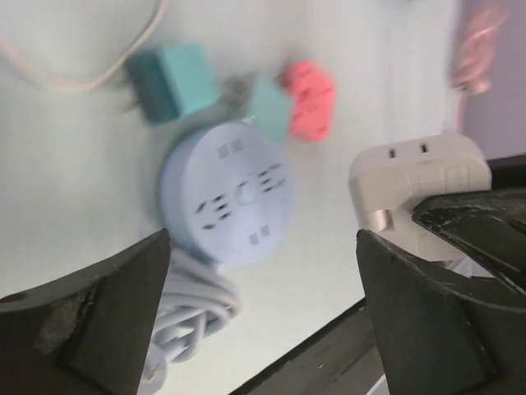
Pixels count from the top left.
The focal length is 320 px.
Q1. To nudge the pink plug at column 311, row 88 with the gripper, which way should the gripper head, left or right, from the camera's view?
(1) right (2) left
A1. 1

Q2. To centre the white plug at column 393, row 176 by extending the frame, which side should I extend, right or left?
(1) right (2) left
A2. 1

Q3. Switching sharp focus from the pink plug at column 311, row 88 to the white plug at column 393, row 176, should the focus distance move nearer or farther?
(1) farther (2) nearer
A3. 2

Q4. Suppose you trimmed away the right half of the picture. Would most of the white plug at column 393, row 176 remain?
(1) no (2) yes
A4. 1

